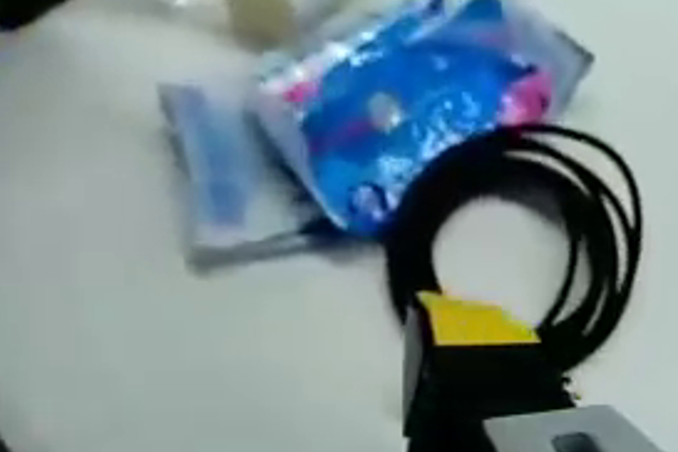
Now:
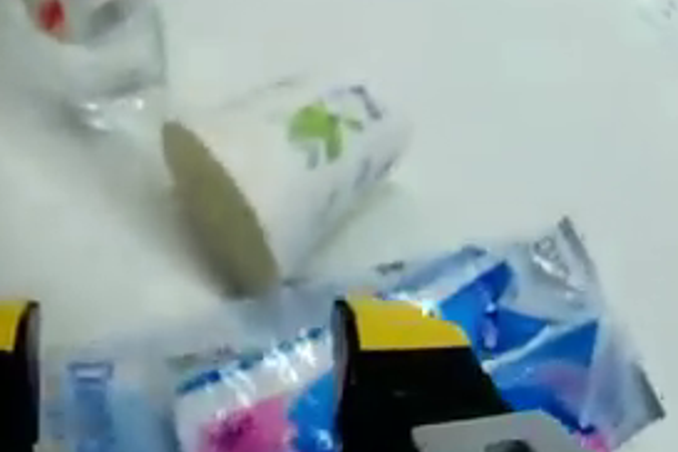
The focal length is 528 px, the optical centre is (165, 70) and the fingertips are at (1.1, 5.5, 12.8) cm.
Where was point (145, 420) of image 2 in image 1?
[231, 118]
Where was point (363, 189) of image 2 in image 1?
out of view
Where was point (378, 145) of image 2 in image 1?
out of view
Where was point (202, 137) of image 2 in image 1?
out of view
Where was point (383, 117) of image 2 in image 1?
out of view
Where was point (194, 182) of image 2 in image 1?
out of view
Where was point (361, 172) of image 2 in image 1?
out of view
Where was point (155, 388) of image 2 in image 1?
[233, 96]
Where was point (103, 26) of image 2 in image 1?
out of view
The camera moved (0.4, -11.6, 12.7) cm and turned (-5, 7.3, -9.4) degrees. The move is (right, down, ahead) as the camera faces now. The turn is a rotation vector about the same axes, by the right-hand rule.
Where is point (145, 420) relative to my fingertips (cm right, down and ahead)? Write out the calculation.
Same point in image 1: (231, 118)
Lens distortion: too large to triangulate
Estimated depth ≈ 15.1 cm
Right of the camera ≈ -0.7 cm
Down from the camera ≈ 12.0 cm
Offset = (right, down, depth) - fingertips = (-0.7, 12.0, 15.1) - (1.1, 5.5, 12.8) = (-1.8, 6.5, 2.3) cm
Between the fingers? no
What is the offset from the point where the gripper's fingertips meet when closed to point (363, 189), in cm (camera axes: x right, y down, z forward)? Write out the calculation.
Same point in image 1: out of view, so can't triangulate
Estimated depth ≈ 18.2 cm
Right of the camera ≈ 7.3 cm
Down from the camera ≈ 4.4 cm
Offset = (right, down, depth) - fingertips = (7.3, 4.4, 18.2) - (1.1, 5.5, 12.8) = (6.2, -1.1, 5.4) cm
Between the fingers? no
